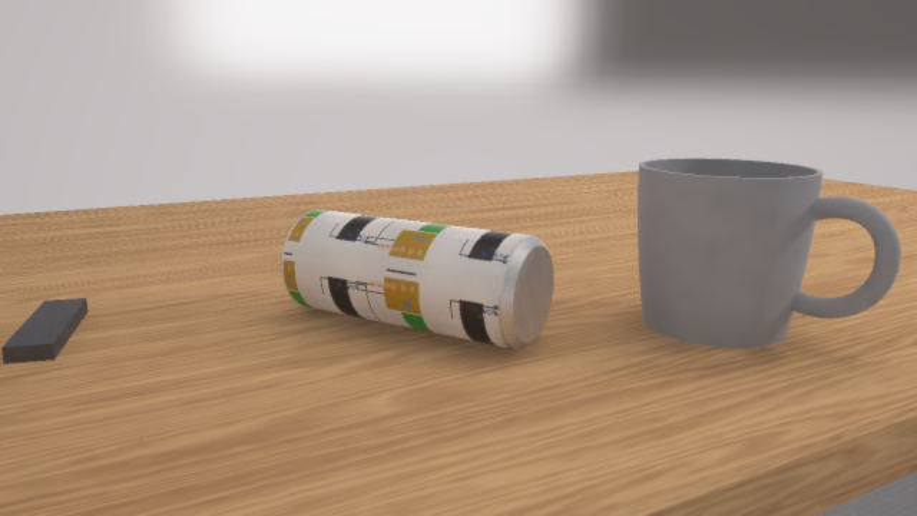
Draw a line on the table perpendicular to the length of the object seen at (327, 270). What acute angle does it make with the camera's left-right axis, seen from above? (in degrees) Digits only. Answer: 60
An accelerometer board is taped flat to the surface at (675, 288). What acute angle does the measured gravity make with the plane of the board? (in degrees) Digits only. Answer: 7
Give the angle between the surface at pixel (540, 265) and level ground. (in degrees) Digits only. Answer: 90
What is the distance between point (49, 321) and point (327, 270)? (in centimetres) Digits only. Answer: 13
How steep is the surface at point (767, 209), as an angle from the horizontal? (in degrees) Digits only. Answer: 88
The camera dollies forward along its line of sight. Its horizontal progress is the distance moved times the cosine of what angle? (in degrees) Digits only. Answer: 13
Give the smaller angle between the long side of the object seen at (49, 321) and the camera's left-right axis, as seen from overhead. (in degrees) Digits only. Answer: 75
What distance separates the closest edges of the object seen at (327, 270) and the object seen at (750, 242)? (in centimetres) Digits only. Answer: 5
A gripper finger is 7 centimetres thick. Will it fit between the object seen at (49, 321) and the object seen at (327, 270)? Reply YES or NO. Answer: YES
